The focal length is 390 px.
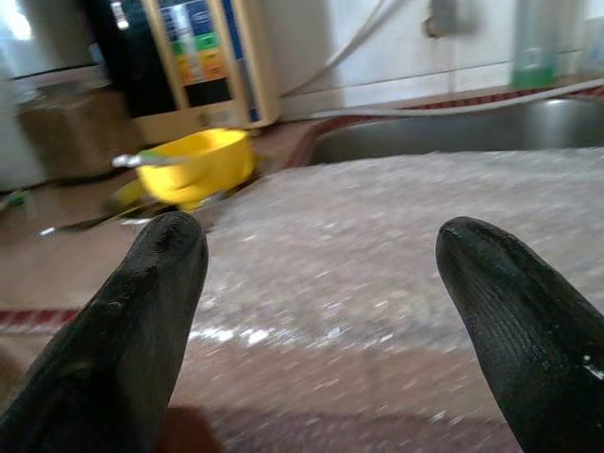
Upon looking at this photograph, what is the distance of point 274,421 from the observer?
9.15 inches

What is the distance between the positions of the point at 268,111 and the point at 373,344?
459 mm

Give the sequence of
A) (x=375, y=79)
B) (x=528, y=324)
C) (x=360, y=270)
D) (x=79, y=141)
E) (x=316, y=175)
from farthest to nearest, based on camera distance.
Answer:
(x=375, y=79) > (x=79, y=141) > (x=316, y=175) > (x=360, y=270) > (x=528, y=324)

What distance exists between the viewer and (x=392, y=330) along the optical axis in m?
0.193

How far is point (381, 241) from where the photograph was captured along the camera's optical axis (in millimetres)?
235

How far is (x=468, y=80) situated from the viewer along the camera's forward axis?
65.6cm

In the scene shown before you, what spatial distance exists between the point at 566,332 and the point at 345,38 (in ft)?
2.242

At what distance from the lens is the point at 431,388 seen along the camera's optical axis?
0.194 metres

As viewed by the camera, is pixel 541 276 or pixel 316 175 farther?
pixel 316 175

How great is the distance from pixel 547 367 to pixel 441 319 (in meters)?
0.130

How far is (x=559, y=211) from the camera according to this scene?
221 millimetres

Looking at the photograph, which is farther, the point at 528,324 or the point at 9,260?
the point at 9,260

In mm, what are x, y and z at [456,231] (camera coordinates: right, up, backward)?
(38, -1, -97)

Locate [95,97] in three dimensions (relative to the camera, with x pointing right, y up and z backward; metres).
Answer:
(-0.288, 0.179, -0.518)

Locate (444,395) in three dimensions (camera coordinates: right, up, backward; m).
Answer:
(0.071, -0.086, -0.195)

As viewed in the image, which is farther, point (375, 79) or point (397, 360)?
point (375, 79)

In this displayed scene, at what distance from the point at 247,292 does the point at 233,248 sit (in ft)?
0.149

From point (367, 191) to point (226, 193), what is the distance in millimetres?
139

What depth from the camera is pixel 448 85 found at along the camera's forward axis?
66.4 centimetres

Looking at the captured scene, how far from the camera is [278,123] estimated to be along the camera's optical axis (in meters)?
0.672

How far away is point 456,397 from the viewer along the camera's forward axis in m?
0.193

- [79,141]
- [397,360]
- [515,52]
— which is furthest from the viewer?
[515,52]

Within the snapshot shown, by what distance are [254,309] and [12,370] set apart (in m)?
0.213
